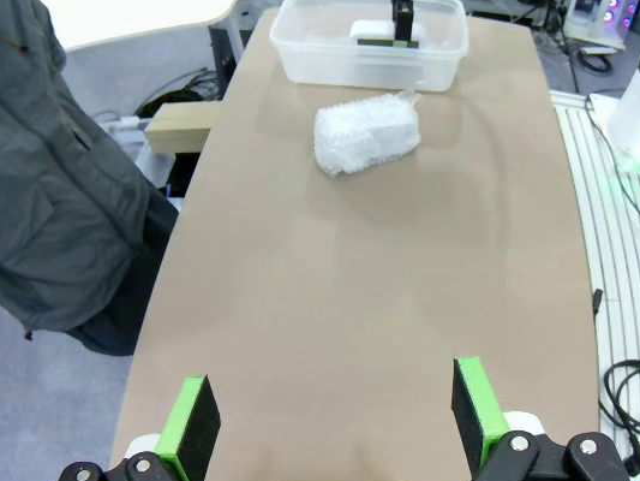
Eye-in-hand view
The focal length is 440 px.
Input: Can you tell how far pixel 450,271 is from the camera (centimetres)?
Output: That's 55.1 centimetres.
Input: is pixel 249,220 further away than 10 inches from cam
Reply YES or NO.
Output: YES.
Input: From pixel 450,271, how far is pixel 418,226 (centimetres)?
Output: Around 7.8 centimetres.
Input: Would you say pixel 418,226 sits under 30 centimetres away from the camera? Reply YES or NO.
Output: NO.
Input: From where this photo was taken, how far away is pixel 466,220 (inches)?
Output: Somewhere near 23.1 inches.
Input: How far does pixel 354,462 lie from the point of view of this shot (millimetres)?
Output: That's 444 millimetres.
